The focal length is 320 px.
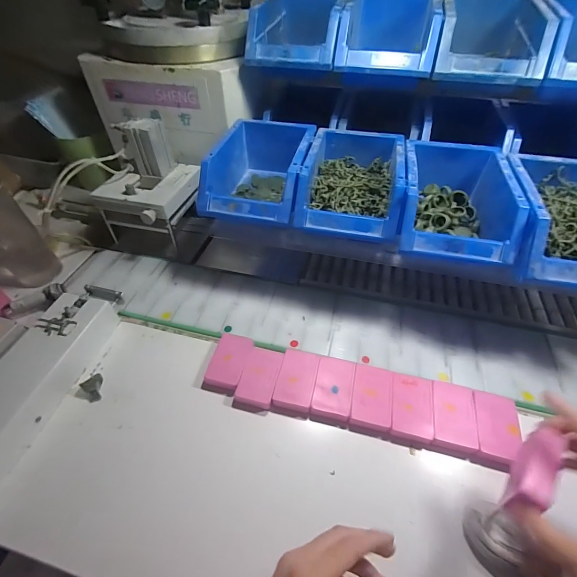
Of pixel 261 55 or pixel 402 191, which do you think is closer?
pixel 402 191

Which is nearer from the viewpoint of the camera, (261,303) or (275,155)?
(261,303)

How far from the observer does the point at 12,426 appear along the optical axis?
0.331 m

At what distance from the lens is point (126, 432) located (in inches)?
15.59

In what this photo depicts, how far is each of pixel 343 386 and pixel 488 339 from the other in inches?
8.50

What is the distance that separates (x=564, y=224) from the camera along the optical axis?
36.1 centimetres

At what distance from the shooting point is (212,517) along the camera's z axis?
1.287ft

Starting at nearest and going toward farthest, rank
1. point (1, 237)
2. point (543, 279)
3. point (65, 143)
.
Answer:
point (543, 279) < point (1, 237) < point (65, 143)

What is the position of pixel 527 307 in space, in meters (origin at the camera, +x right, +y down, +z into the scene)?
(0.357, 0.028, 0.478)

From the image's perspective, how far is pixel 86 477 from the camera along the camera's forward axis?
371mm

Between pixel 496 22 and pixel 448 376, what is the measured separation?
51.8 centimetres

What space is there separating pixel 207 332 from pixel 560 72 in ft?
1.775

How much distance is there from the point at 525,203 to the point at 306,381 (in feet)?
1.016

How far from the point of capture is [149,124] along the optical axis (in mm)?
483

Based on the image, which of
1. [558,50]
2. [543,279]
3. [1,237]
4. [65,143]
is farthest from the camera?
[65,143]

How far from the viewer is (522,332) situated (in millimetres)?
437

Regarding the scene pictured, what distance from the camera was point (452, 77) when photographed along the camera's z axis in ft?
1.316

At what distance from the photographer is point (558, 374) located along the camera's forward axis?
395 mm

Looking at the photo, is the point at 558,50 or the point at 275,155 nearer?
the point at 558,50

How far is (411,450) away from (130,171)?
56.2 centimetres

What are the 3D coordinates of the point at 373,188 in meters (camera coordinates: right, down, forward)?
(0.111, -0.131, 0.418)

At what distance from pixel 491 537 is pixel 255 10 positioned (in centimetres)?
64.3

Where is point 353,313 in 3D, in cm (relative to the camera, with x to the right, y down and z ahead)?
(9.5, 3.6, 46.4)
